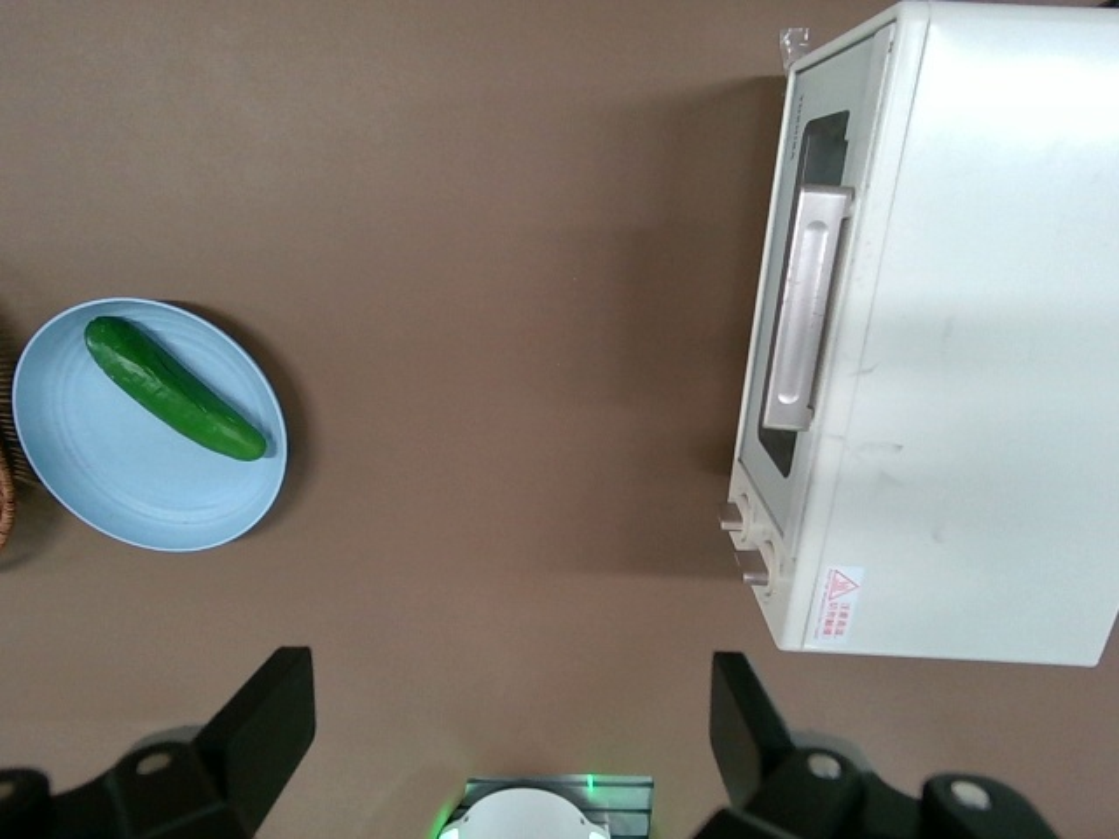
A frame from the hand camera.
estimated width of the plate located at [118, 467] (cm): 22.7
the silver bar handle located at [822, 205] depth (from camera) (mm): 346
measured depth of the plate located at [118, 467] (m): 0.593
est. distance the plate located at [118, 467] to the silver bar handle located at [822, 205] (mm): 605
